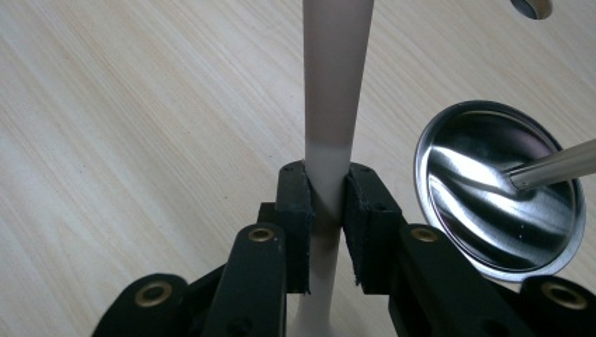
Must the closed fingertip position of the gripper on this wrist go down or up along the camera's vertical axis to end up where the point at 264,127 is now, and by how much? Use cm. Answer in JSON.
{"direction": "up", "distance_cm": 3.7}

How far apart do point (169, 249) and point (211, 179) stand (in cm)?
5.2

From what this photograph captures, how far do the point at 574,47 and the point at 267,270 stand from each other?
399 millimetres

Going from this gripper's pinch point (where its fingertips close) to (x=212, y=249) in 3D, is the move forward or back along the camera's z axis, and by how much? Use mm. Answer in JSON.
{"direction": "forward", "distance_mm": 85}

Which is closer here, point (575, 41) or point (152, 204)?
point (152, 204)

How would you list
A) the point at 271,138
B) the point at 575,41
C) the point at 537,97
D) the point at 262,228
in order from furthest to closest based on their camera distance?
the point at 575,41
the point at 537,97
the point at 271,138
the point at 262,228

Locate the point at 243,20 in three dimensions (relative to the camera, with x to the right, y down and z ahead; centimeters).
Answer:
(-4.4, -12.3, 25.2)

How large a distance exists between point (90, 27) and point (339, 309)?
0.274 meters

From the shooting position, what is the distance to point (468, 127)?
0.251 meters

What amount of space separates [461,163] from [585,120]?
0.480ft

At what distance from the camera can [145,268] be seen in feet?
0.619

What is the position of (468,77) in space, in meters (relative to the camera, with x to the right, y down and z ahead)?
(0.154, -0.081, 0.273)

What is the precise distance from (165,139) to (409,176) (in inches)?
7.19

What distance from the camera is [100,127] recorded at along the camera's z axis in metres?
0.210

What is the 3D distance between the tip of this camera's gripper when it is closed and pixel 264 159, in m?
0.114

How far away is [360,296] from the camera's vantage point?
0.204 metres

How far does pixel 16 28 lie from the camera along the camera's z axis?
222 millimetres

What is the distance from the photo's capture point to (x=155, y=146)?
212 millimetres

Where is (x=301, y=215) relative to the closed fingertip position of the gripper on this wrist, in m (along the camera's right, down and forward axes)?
(-0.008, 0.005, -0.037)

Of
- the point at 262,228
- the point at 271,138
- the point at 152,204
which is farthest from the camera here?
the point at 271,138

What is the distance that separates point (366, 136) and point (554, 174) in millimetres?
126

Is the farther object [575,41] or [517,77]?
[575,41]

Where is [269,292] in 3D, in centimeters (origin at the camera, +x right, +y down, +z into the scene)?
(-0.5, 2.2, 5.5)

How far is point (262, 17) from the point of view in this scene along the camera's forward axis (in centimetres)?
25.6

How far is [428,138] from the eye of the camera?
0.803ft

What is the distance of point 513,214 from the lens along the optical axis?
23.3 centimetres

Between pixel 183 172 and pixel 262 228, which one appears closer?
pixel 262 228
